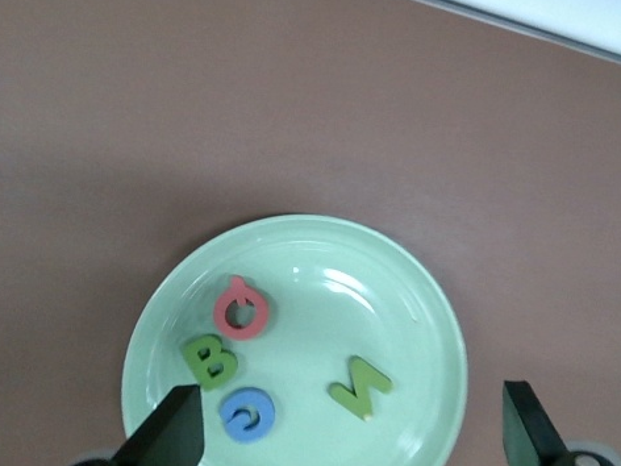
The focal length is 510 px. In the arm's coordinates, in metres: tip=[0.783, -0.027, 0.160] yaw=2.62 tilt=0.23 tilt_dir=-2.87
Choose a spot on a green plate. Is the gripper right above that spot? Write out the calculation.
Green plate: at (416, 310)
Going straight down, the gripper lands at: (326, 313)
Offset right in the picture ≈ 0.055 m
Offset up in the picture ≈ 0.001 m
Picture right, in the arm's axes = (cos(yaw), sin(yaw)) = (cos(2.62), sin(2.62)) = (-0.867, 0.498)
Picture up, in the arm's axes = (-sin(yaw), cos(yaw)) = (-0.498, -0.867)
Move = offset right × picture right + offset up × picture up = 0.055 × (-0.867, 0.498) + 0.001 × (-0.498, -0.867) = (-0.048, 0.027) m
Goal = tip + move = (0.783, -0.027) + (-0.048, 0.027) = (0.735, 0.000) m
Distance to move = √((-0.048)² + 0.027²) = 0.055 m
Lined up (within 0.02 m)? 0.055 ≥ 0.02, so no
